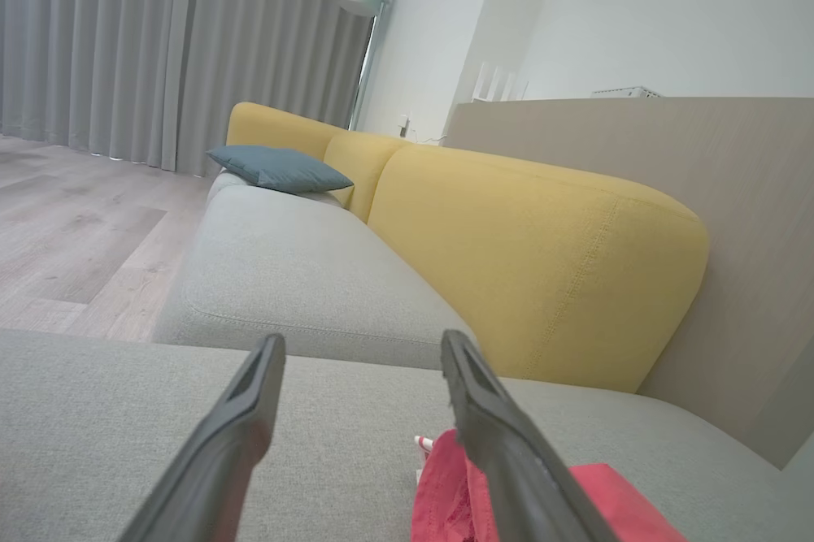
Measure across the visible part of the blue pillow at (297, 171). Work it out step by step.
True span: about 63.1 cm
Edge pixels: (209, 155), (351, 182)
Span in the image = sqrt((351 - 209)^2 + (182 - 155)^2) = 145 px
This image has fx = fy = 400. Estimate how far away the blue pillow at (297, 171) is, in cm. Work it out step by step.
Depth = focal length * true span / span in the image = 400 * 63.1 / 145 = 174.1 cm
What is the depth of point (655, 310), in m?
0.690
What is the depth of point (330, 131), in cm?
266.8
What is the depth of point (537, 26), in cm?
166.3
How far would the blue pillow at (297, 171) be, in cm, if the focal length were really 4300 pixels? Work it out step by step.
Depth = focal length * true span / span in the image = 4300 * 63.1 / 145 = 1871.2 cm
